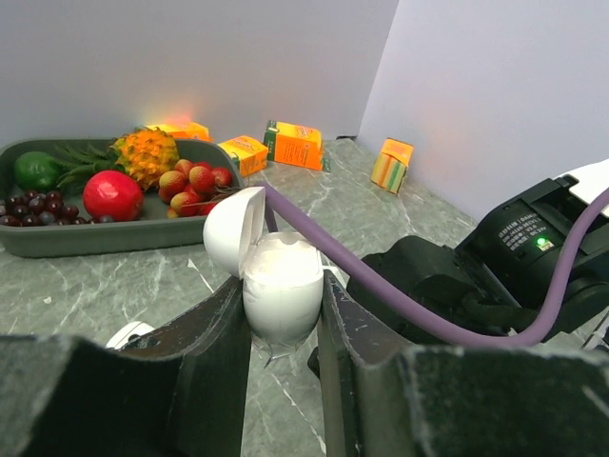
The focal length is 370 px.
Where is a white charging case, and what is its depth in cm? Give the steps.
Position in the image: (280, 268)
Opposite edges: (232, 196), (309, 334)
Size in pixels = √((309 − 232)² + (334 − 196)²) = 158 px
Physical size ≈ 4.7 cm
Distance from the camera = focal length × physical size ÷ size in pixels = 370 × 4.7 ÷ 158 = 11.0 cm
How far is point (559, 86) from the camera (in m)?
0.675
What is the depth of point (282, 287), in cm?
10.1
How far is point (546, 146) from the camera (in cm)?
71.5
